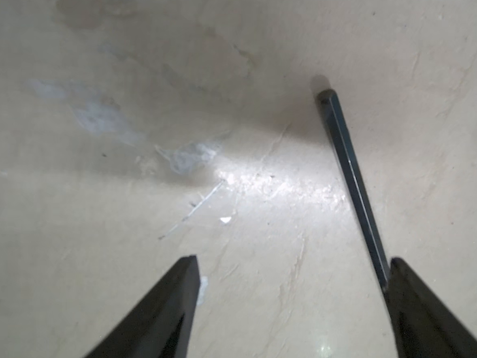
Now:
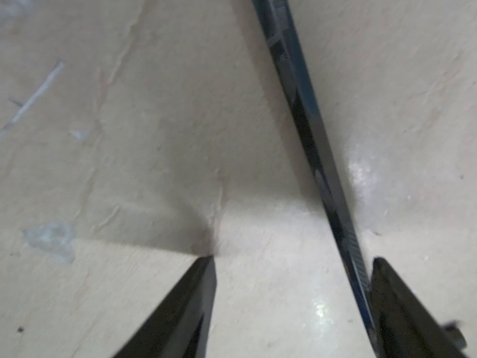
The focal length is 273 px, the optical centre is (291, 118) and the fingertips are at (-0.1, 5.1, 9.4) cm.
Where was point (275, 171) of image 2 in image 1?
[337, 230]
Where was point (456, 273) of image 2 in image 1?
[456, 290]
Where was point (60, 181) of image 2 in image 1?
[206, 249]
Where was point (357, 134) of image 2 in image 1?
[386, 203]
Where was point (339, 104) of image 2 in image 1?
[375, 187]
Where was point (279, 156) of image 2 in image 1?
[339, 220]
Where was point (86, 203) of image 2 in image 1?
[219, 263]
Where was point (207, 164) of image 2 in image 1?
[296, 230]
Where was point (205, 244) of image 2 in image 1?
[289, 283]
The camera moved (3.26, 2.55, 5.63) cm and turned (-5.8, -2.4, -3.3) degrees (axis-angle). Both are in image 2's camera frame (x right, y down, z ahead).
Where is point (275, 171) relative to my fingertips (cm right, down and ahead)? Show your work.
In image 1: (337, 230)
Lens distortion: small
Corrected for the turn = (337, 230) rotated by (5.8, 2.4, 3.3) degrees = (341, 202)
Disparity in x = 341 − 275 = 66 px
Pixels from centre = 341 − 291 = 50 px
Depth = (focal length × move right − pixels from centre × move ahead) ÷ disparity = (273 × 3.26 − 50 × 5.63) ÷ 66 = (889.98 − 281.5) ÷ 66 = 608.48 ÷ 66 = 9.2 cm
Right of the camera = (x − centre x) × depth ÷ focal length = (275 − 291) × 9.2 ÷ 273 = -0.5 cm
Down from the camera = (y − centre y) × depth ÷ focal length = (171 − 118) × 9.2 ÷ 273 = 1.8 cm
Offset = (right, down, depth) − fingertips = (-0.5, 1.8, 9.2) − (-0.1, 5.1, 9.4) = (-0.4, -3.3, -0.2) cm
Between the fingers? no
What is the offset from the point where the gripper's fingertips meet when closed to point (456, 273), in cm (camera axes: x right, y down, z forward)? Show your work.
In image 1: (456, 290)
Lens distortion: small
Corrected for the turn = (456, 290) rotated by (5.8, 2.4, 3.3) degrees = (453, 266)
Disparity in y = 266 − 273 = -7 px, too small to triangulate
Depth by eye ≈ 12.5 cm
Right of the camera ≈ 7.6 cm
Down from the camera ≈ 6.7 cm
Offset = (right, down, depth) − fingertips = (7.6, 6.7, 12.5) − (-0.1, 5.1, 9.4) = (7.7, 1.6, 3.1) cm
Between the fingers? no
